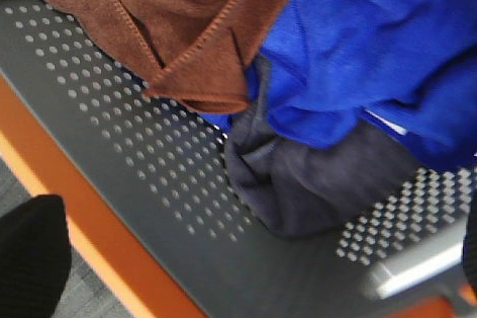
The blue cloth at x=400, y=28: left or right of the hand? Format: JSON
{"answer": "right"}

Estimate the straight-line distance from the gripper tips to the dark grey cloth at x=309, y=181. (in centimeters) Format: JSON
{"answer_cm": 20.2}

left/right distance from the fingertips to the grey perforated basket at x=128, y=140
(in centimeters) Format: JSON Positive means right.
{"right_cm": -8.0}

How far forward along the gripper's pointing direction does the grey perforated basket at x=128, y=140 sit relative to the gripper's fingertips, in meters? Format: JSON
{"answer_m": 0.168}

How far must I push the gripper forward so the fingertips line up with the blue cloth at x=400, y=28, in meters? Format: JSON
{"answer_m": 0.167}

